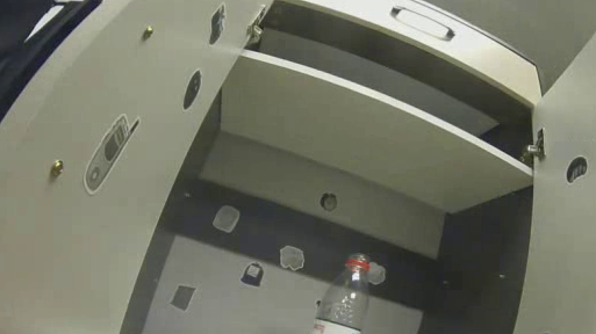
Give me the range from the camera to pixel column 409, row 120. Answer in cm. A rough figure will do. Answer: 50 centimeters.
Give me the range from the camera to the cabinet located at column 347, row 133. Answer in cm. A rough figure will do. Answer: 59 centimeters.
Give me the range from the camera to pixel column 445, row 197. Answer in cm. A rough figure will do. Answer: 67 centimeters.
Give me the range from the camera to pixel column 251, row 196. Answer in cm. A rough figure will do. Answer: 66 centimeters.
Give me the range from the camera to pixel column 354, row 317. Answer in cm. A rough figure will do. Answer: 40 centimeters.
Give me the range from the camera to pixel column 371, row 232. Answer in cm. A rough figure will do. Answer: 68 centimeters.
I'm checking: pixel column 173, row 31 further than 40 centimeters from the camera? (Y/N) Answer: N.
